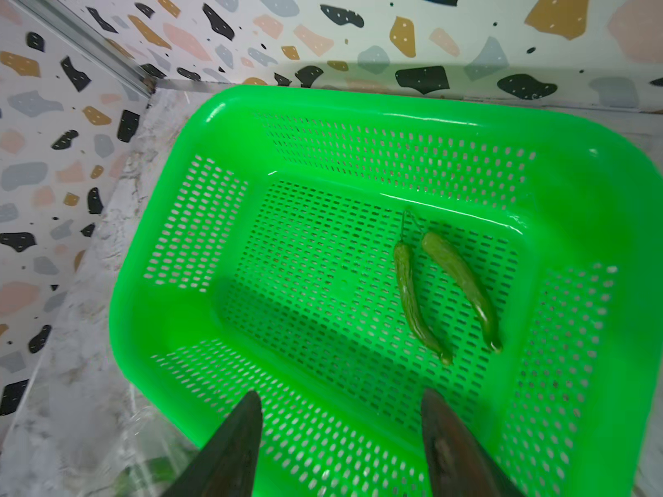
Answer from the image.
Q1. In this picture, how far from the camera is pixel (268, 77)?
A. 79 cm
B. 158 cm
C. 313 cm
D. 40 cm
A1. D. 40 cm

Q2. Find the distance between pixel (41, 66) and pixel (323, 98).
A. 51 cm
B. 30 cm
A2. A. 51 cm

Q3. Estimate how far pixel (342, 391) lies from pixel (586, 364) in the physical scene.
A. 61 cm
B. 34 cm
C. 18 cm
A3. C. 18 cm

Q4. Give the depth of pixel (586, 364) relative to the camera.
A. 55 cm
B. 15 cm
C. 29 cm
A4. B. 15 cm

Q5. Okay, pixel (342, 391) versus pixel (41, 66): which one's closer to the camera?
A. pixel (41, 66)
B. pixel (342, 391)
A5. B. pixel (342, 391)

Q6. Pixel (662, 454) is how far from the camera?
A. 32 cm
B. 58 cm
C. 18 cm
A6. C. 18 cm

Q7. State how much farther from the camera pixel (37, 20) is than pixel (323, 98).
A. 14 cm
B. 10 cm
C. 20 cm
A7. C. 20 cm

